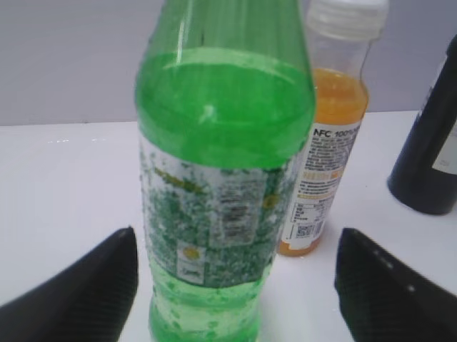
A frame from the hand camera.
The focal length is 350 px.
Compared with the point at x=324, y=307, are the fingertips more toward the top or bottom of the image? The fingertips are closer to the top edge than the point at x=324, y=307.
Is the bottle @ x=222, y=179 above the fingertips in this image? Yes.
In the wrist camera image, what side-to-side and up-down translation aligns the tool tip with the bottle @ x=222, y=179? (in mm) I'd say 5 mm left and 31 mm up.
